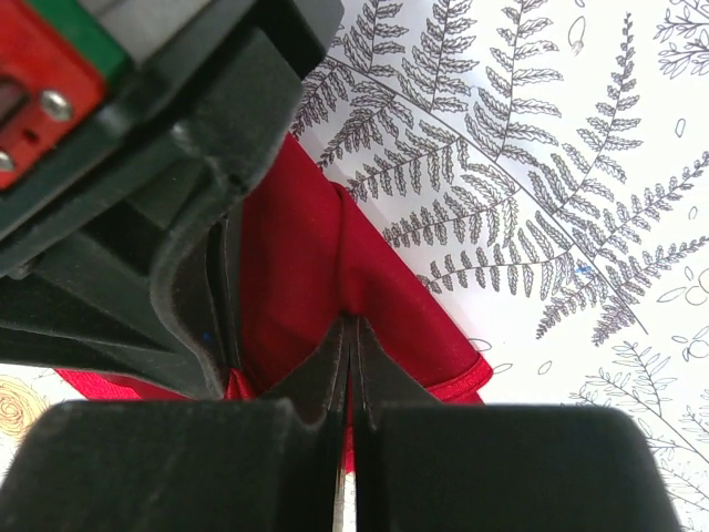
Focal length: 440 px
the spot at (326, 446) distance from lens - 4.7 cm
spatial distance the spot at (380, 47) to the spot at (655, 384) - 14.3 cm
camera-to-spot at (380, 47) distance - 12.5 cm
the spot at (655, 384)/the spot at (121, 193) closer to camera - the spot at (121, 193)
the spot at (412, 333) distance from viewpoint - 14.5 cm
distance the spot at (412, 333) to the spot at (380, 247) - 3.1 cm
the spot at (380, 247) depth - 14.0 cm
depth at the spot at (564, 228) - 13.5 cm
